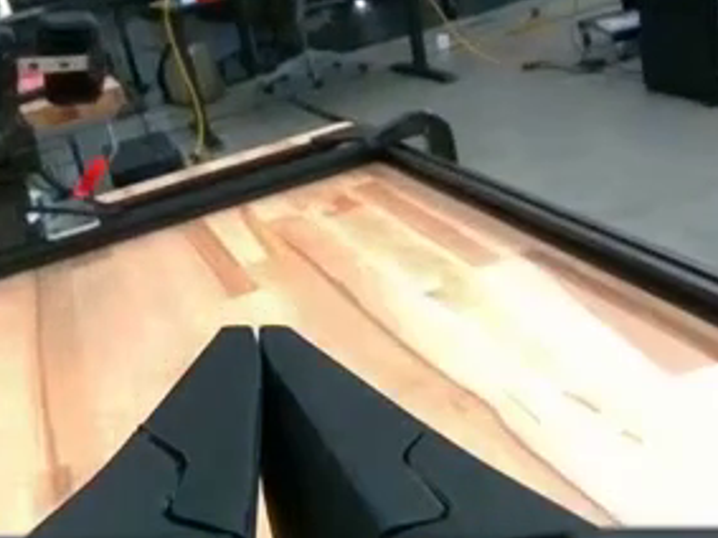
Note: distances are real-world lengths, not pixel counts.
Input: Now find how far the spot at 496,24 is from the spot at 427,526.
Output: 4871 millimetres
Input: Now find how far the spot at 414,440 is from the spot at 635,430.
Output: 346 millimetres
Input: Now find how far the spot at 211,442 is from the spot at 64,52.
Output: 505 millimetres
